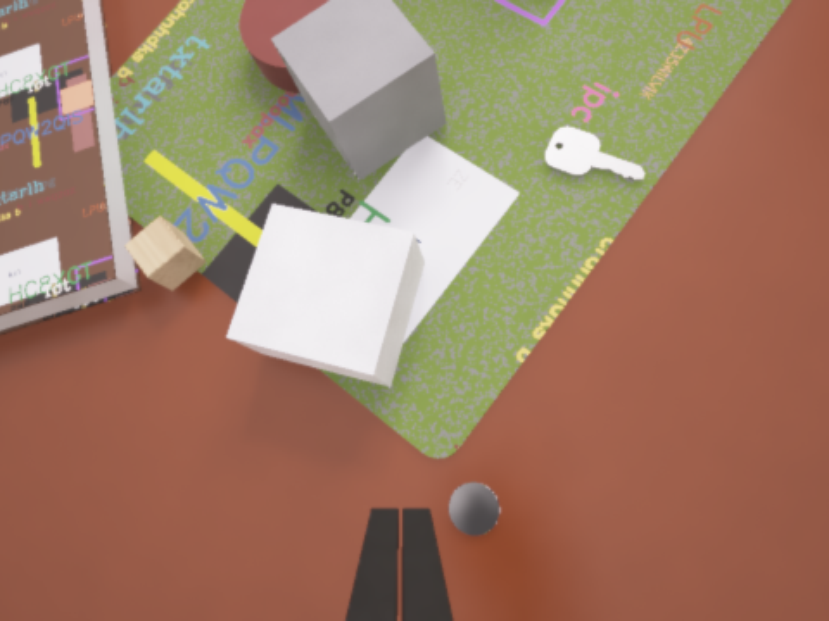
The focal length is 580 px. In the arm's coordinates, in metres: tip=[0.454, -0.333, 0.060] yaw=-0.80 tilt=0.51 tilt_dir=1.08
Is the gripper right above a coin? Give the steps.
Coin: pixel (474, 509)
Going straight down, the gripper lands at: (456, 503)
Offset right in the image ≈ 0.007 m
Offset up in the image ≈ -0.003 m
Image right, in the arm's axes = (cos(yaw), sin(yaw)) = (cos(-0.80), sin(-0.80)) = (0.697, -0.717)
Image up, in the arm's axes = (-sin(yaw), cos(yaw)) = (0.717, 0.697)
Move = offset right · image right + offset up · image up = 0.007 · (0.697, -0.717) + (-0.003) · (0.717, 0.697) = (0.003, -0.007) m
Target = tip + move = (0.454, -0.333) + (0.003, -0.007) = (0.457, -0.340) m
Distance to move = √(0.003² + (-0.007)²) = 0.008 m
Lined up (within 0.02 m)? 0.008 < 0.02, so yes
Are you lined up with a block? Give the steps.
Block: pixel (330, 294)
Going straight down, the gripper lands at: (456, 503)
Offset right in the image ≈ -0.045 m
Offset up in the image ≈ 0.079 m
Image right, in the arm's axes = (cos(yaw), sin(yaw)) = (cos(-0.80), sin(-0.80)) = (0.697, -0.717)
Image up, in the arm's axes = (-sin(yaw), cos(yaw)) = (0.717, 0.697)
Move = offset right · image right + offset up · image up = -0.045 · (0.697, -0.717) + 0.079 · (0.717, 0.697) = (0.025, 0.087) m
Target = tip + move = (0.454, -0.333) + (0.025, 0.087) = (0.479, -0.246) m
Distance to move = √(0.025² + 0.087²) = 0.091 m
Lined up (within 0.02 m)? 0.091 ≥ 0.02, so no
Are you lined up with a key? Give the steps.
Key: pixel (586, 156)
Going straight down, the gripper lands at: (456, 503)
Offset right in the image ≈ 0.060 m
Offset up in the image ≈ 0.148 m
Image right, in the arm's axes = (cos(yaw), sin(yaw)) = (cos(-0.80), sin(-0.80)) = (0.697, -0.717)
Image up, in the arm's axes = (-sin(yaw), cos(yaw)) = (0.717, 0.697)
Move = offset right · image right + offset up · image up = 0.060 · (0.697, -0.717) + 0.148 · (0.717, 0.697) = (0.148, 0.060) m
Target = tip + move = (0.454, -0.333) + (0.148, 0.060) = (0.602, -0.273) m
Distance to move = √(0.148² + 0.060²) = 0.160 m
Lined up (within 0.02 m)? 0.160 ≥ 0.02, so no
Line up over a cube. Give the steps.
Cube: pixel (164, 254)
Going straight down, the gripper lands at: (456, 503)
Offset right in the image ≈ -0.127 m
Offset up in the image ≈ 0.104 m
Image right, in the arm's axes = (cos(yaw), sin(yaw)) = (cos(-0.80), sin(-0.80)) = (0.697, -0.717)
Image up, in the arm's axes = (-sin(yaw), cos(yaw)) = (0.717, 0.697)
Move = offset right · image right + offset up · image up = -0.127 · (0.697, -0.717) + 0.104 · (0.717, 0.697) = (-0.014, 0.164) m
Target = tip + move = (0.454, -0.333) + (-0.014, 0.164) = (0.440, -0.169) m
Distance to move = √((-0.014)² + 0.164²) = 0.165 m
Lined up to begin with (within 0.02 m)? 0.165 ≥ 0.02, so no
